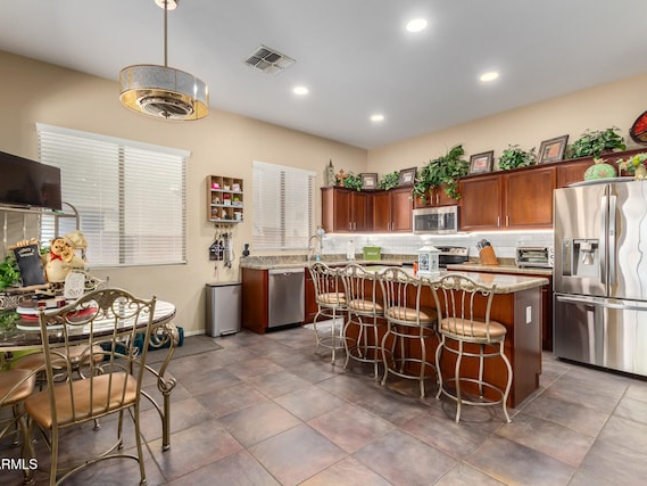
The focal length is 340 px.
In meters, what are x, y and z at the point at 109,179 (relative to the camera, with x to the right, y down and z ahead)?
(-2.49, -0.74, 3.94)

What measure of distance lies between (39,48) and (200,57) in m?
1.51

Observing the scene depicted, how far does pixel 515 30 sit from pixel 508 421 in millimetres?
3183

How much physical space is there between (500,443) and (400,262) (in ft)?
13.1

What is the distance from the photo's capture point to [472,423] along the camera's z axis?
7.75ft

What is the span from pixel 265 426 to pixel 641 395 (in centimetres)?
308

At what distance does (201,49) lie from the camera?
3.26 metres

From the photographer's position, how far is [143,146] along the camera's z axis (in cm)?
415

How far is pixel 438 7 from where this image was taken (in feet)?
8.85

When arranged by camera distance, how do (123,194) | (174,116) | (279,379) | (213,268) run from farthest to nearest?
(213,268), (123,194), (279,379), (174,116)

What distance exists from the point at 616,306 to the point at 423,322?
81.1 inches

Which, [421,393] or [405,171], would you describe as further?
[405,171]

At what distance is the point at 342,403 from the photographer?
268cm

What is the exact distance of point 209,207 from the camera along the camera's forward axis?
4.63 metres

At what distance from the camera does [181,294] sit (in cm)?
446

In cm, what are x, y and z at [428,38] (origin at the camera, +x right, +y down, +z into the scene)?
(95, -186, 310)

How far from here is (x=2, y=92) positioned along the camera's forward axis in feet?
10.8

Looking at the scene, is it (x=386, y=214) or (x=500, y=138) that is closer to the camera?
(x=500, y=138)

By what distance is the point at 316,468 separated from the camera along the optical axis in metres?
1.92

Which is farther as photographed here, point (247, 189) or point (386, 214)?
point (386, 214)

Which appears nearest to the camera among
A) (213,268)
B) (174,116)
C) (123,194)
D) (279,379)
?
(174,116)

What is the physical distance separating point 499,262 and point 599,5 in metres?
3.14

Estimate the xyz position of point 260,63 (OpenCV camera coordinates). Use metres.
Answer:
(-0.64, -1.85, 3.49)
